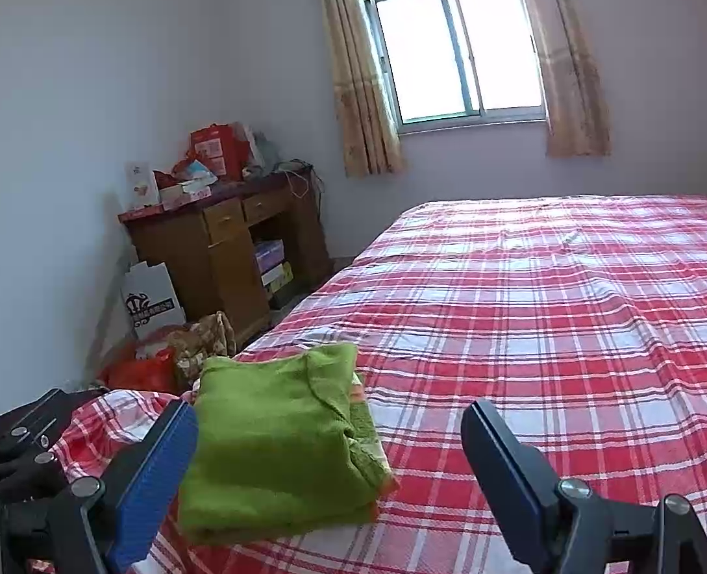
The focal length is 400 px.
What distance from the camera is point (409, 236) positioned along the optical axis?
1.200 metres

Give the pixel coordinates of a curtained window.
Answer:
(453, 51)

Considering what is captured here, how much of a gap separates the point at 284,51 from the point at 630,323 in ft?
8.888

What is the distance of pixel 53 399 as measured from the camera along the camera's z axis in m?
0.134

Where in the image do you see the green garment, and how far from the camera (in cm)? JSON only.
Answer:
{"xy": [277, 447], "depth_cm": 35.8}

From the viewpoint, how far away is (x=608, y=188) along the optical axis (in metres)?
1.985

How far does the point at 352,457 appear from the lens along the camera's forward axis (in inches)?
13.12

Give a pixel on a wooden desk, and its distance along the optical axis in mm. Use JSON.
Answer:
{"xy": [226, 239], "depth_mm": 1852}

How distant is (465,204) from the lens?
5.019ft

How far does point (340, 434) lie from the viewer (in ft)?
1.129

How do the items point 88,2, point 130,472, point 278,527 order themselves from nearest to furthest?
point 130,472 < point 278,527 < point 88,2

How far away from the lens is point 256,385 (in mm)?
485

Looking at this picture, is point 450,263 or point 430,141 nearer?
point 450,263

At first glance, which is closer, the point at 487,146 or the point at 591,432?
the point at 591,432

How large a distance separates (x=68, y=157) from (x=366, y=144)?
67.65 inches

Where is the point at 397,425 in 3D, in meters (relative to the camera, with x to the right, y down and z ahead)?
(0.051, 0.156, 0.432)

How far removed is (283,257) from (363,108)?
104.5 cm

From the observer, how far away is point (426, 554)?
27.6cm

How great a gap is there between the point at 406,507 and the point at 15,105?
6.994 ft

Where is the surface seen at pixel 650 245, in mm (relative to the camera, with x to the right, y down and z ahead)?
(752, -109, 800)
